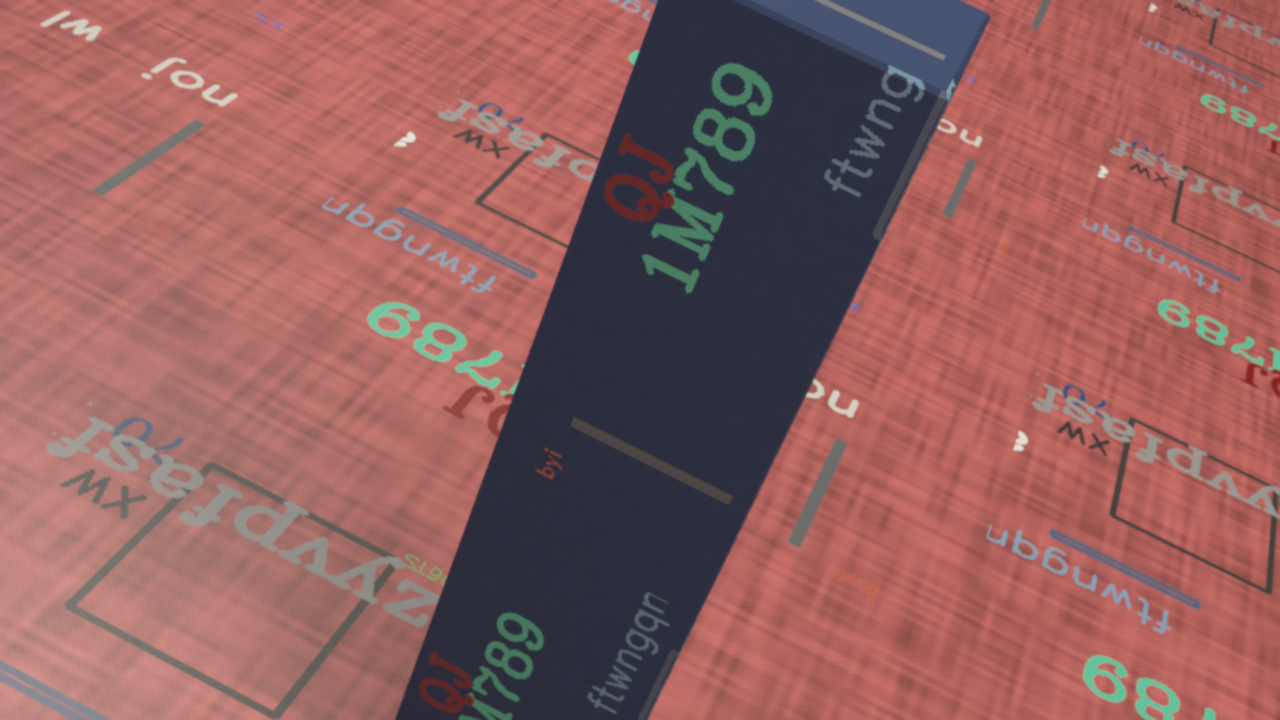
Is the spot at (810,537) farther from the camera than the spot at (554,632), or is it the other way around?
spot at (810,537)
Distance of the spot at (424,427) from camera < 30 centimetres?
no
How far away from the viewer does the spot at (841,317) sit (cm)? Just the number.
27.5
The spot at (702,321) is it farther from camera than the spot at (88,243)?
no
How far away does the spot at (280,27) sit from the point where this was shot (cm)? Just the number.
60.2
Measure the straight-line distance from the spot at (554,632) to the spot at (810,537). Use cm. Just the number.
16.5
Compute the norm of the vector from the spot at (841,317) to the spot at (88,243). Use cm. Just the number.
27.1
